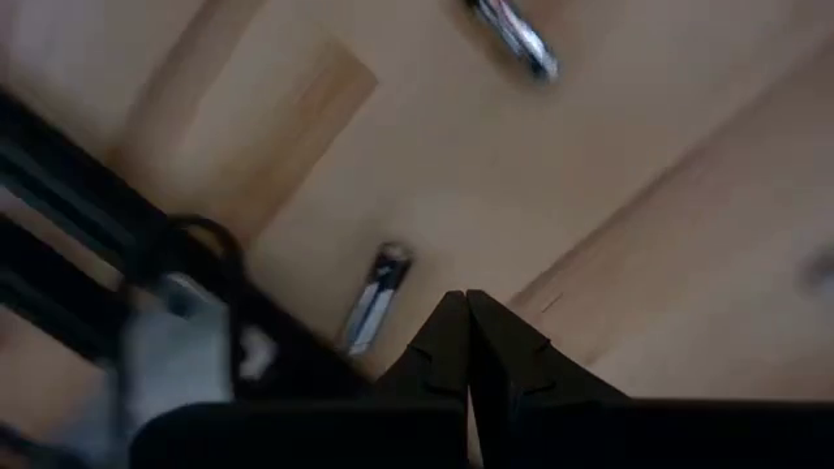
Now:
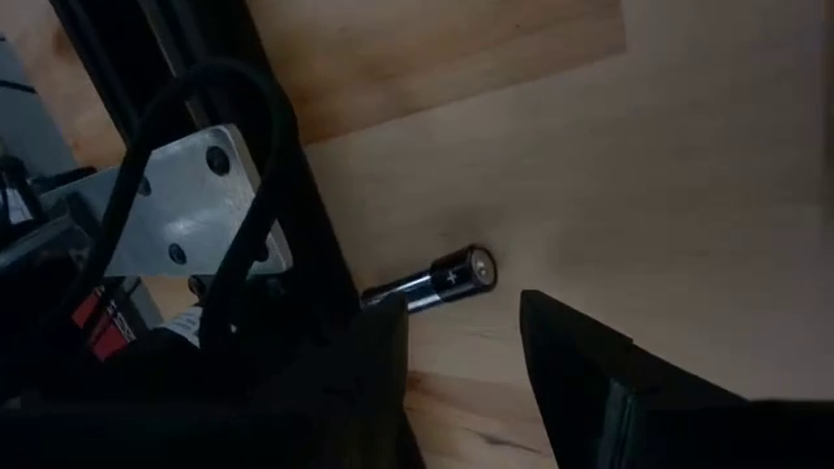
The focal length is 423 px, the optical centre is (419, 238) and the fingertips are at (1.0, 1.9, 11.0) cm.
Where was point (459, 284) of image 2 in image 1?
[393, 269]
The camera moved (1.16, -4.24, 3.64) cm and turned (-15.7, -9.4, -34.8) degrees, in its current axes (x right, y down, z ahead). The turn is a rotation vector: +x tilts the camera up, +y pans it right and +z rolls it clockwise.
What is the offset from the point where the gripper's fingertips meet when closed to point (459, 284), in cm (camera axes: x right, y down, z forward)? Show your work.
Match in image 1: (393, 269)
Lens distortion: small
With the camera's turn undone = (393, 269) rotated by (15.7, 9.4, 34.8) degrees = (481, 159)
Shift in y = 159 − 284 = -125 px
Pixels from centre = 159 − 238 = -79 px
Depth = (focal length × move down − pixels from centre × move ahead) / shift = (423 × (-4.24) − (-79) × 3.64) / (-125) = (-1793.52 − (-287.56)) / (-125) = -1505.96 / (-125) = 12.0 cm
Right of the camera = (x − centre x) × depth / focal length = (459 − 419) × 12.0 / 423 = 1.1 cm
Down from the camera = (y − centre y) × depth / focal length = (284 − 238) × 12.0 / 423 = 1.3 cm
From the fingertips = (right, down, depth) − fingertips = (1.1, 1.3, 12.0) − (1.0, 1.9, 11.0) = (0.1, -0.6, 1.0) cm
Between the fingers? maybe
